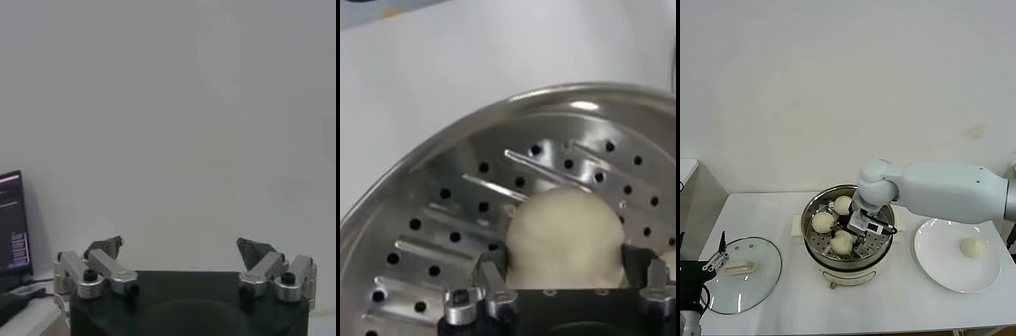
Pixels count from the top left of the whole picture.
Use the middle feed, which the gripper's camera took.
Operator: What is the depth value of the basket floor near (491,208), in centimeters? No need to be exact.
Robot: roughly 23 cm
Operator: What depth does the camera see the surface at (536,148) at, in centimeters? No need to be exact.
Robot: roughly 24 cm
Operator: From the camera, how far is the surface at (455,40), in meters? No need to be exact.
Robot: roughly 0.37 m
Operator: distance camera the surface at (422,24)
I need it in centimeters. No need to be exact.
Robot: roughly 37 cm
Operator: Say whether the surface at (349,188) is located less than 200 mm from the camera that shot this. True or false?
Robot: false
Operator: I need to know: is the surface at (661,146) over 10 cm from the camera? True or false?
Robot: true
